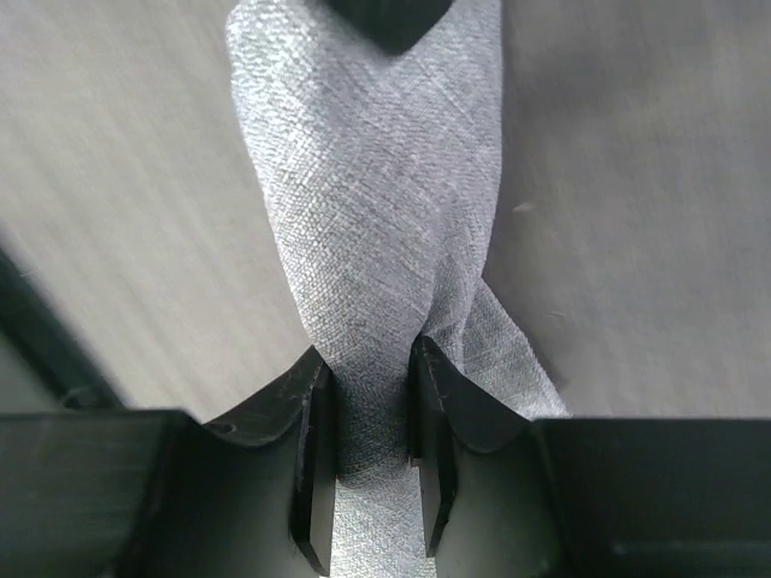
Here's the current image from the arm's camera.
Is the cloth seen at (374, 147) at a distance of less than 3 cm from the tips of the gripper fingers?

no

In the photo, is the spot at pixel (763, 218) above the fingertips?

yes

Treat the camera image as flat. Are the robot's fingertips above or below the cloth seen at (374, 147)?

below

